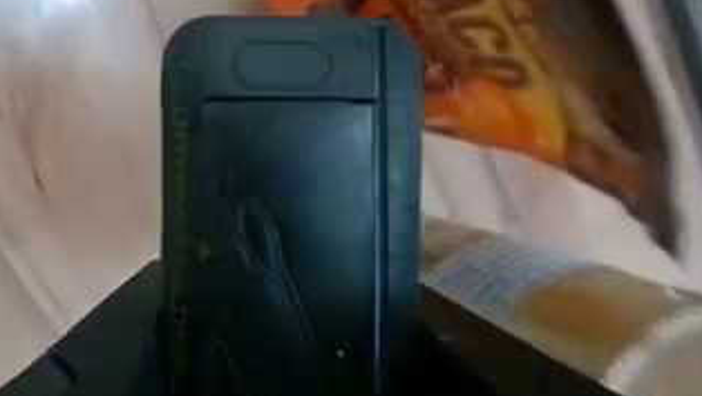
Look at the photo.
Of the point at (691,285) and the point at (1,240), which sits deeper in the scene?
point at (691,285)
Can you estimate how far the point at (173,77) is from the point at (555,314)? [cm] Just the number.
9.9
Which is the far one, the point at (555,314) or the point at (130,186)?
point at (130,186)
